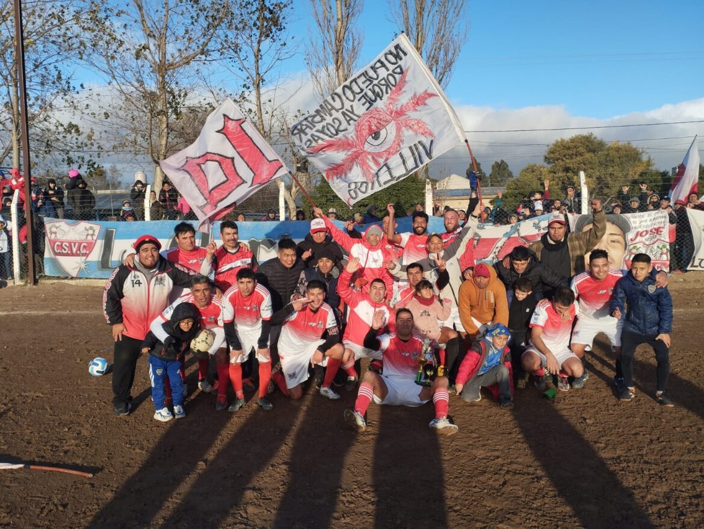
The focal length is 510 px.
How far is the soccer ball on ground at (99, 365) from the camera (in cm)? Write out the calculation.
Edge pixels: (88, 367), (108, 367)
Actual size ~ 26.7 cm
Apparent size = 108 - 88 = 20 px
Depth = focal length * actual size / apparent size = 510 * 26.7 / 20 = 680.9 cm
